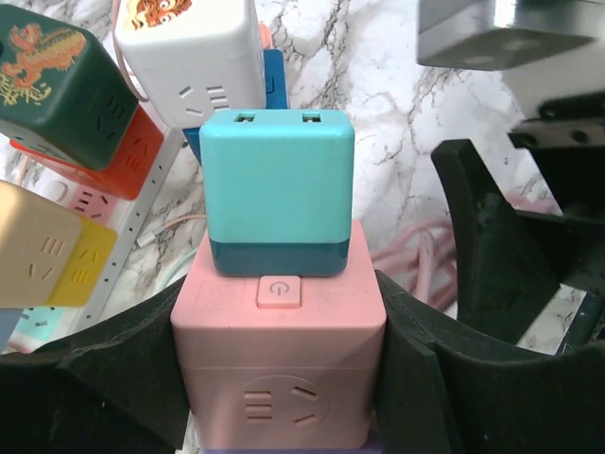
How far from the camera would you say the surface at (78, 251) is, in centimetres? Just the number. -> 23.1
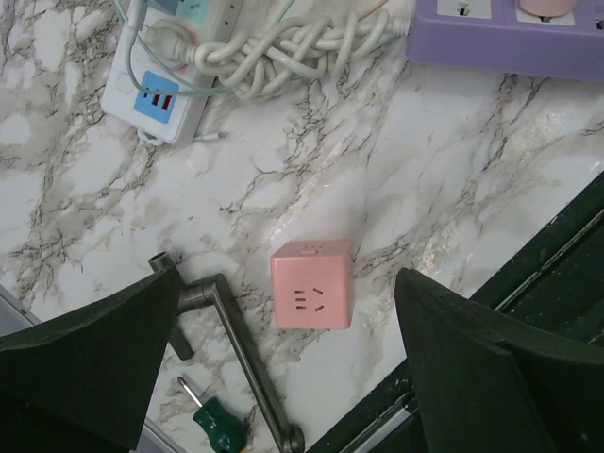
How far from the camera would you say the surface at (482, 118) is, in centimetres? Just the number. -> 29.0
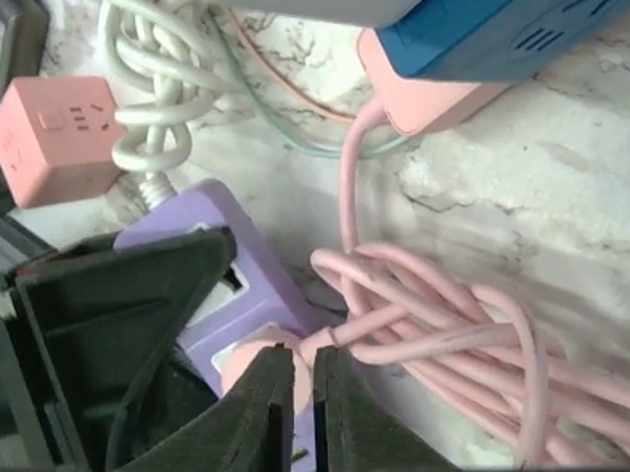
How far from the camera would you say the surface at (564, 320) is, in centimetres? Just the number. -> 23.0
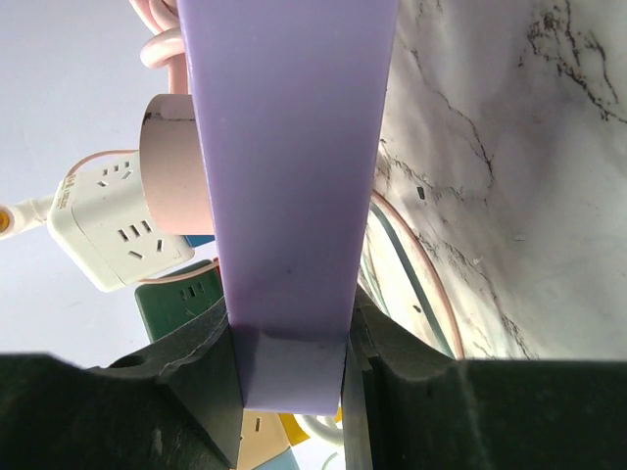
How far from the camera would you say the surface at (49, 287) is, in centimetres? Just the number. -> 59.6
